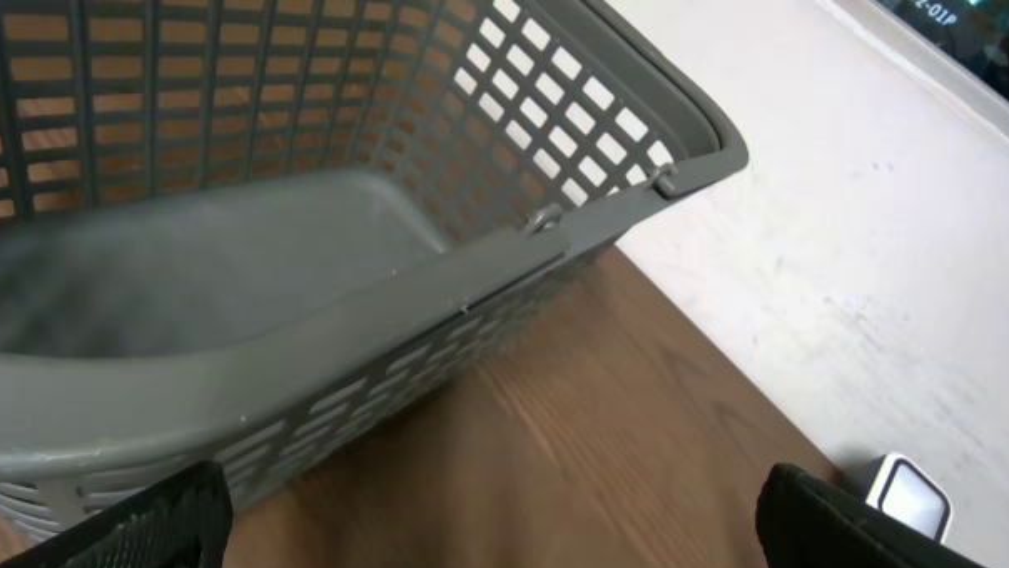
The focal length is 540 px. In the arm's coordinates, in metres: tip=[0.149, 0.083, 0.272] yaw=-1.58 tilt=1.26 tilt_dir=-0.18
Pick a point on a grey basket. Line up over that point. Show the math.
Grey basket: at (505, 102)
Going straight down, the gripper lands: below the image
Offset right in the image: about 0.060 m
Offset up in the image: about 0.377 m
Image right, in the arm's axes = (cos(yaw), sin(yaw)) = (cos(-1.58), sin(-1.58)) = (-0.009, -1.000)
Image up, in the arm's axes = (-sin(yaw), cos(yaw)) = (1.000, -0.009)
Move = offset right * image right + offset up * image up = 0.060 * (-0.009, -1.000) + 0.377 * (1.000, -0.009) = (0.376, -0.063) m
Goal = tip + move = (0.149, 0.083) + (0.376, -0.063) = (0.525, 0.020) m
Length of the move = sqrt(0.376^2 + (-0.063)^2) = 0.381 m
Lined up before the move (within 0.02 m)? 0.381 >= 0.02, so no
